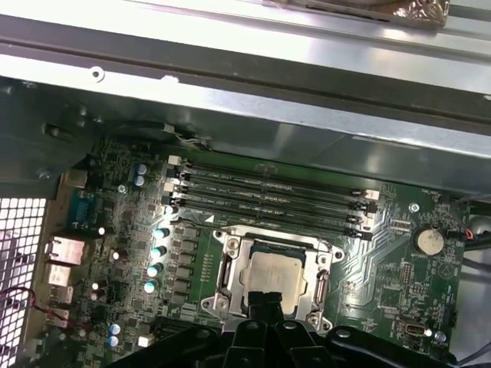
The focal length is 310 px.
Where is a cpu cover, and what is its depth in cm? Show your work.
Location: (232, 264)
Opposite edges: (218, 274), (327, 292)
Apparent size = √((327 - 218)² + (292 - 274)²) = 110 px
Real size ≈ 8.4 cm
Distance = focal length × real size / apparent size = 310 × 8.4 / 110 = 23.7 cm
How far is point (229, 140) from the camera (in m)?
0.201
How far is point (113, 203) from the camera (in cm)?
24.0
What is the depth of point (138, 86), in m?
0.092
